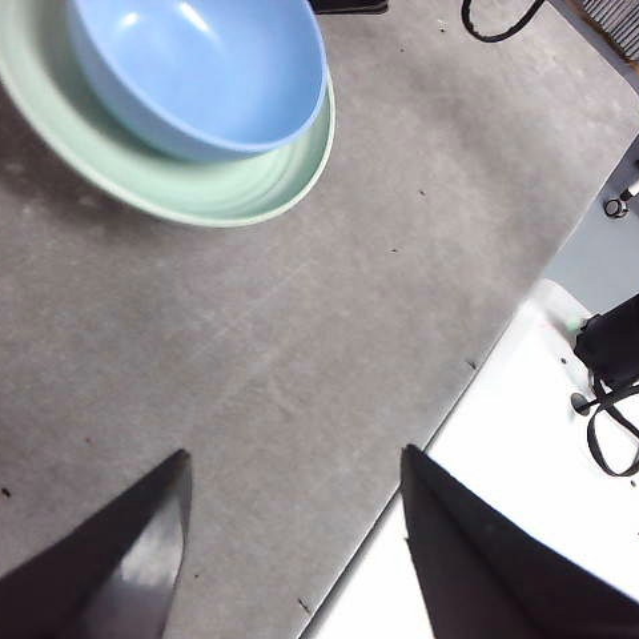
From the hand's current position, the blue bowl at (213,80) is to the left.
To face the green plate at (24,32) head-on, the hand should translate 6.5 inches to the left and 4.1 inches up.
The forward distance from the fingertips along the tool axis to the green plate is 11.5 inches.
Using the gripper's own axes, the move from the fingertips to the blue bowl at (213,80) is 2.3 inches to the left, 3.1 inches up and 13.2 inches forward.
